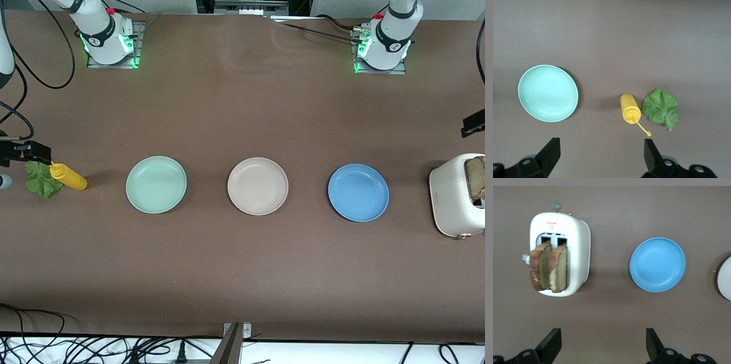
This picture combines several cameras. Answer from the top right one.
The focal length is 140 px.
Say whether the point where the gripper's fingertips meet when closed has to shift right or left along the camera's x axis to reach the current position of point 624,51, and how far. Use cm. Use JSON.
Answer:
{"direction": "right", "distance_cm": 4.9}

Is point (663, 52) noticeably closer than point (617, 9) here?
No

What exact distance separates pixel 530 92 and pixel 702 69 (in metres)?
0.589

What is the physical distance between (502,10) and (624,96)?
45.6 cm

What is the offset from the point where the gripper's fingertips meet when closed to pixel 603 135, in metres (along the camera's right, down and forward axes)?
(-0.025, 0.114, 0.378)

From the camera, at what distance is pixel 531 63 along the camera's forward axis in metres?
0.471

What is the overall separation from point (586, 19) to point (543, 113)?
34.7 centimetres

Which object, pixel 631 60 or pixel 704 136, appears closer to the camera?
pixel 631 60

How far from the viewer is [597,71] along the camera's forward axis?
0.480m

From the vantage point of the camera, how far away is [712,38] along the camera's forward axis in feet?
1.498

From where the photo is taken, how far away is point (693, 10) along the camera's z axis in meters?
0.435

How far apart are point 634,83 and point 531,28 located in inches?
14.72

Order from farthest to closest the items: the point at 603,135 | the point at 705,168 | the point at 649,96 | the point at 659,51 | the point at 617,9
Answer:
the point at 603,135
the point at 649,96
the point at 659,51
the point at 617,9
the point at 705,168

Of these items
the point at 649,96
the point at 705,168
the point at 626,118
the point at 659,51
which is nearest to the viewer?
the point at 705,168

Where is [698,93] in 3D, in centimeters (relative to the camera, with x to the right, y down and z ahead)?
(30.1, 1.3, 50.3)

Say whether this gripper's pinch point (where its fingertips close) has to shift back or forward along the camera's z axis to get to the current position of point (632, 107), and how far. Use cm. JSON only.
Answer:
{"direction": "forward", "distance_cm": 20.7}

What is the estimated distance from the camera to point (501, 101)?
50.4 cm

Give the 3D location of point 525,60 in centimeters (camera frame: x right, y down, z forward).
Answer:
(-28.7, -9.7, 46.8)

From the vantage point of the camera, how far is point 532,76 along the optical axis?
0.469m

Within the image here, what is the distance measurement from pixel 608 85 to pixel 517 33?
13.08 inches

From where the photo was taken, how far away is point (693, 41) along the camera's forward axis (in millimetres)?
458

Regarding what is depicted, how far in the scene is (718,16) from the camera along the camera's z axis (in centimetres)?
44.0

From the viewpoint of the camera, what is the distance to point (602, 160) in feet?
1.871

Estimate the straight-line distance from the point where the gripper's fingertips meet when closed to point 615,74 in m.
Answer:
0.338

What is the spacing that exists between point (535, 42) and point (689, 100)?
0.554m

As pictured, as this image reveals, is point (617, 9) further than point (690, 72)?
No

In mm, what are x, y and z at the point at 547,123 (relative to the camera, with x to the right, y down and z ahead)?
(-239, 124, 527)
